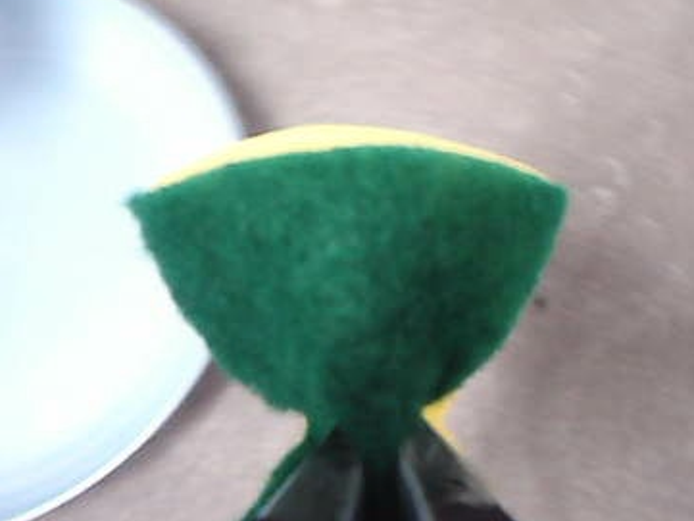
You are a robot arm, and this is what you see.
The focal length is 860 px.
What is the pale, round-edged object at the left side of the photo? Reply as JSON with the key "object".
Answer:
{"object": "plate"}
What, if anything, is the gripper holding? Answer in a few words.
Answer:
a green and yellow sponge
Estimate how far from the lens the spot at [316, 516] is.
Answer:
9.8 centimetres.
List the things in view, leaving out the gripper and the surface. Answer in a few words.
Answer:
sponge, white plate
